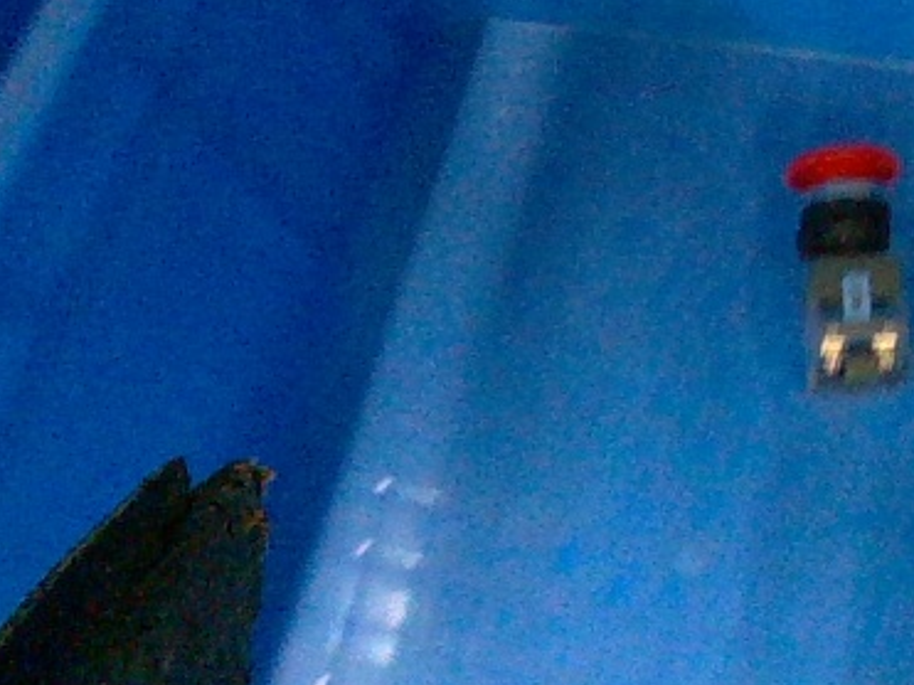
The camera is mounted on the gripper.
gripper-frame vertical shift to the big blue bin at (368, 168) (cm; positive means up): -8
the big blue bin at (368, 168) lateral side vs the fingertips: left
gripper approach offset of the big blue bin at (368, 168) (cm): 27
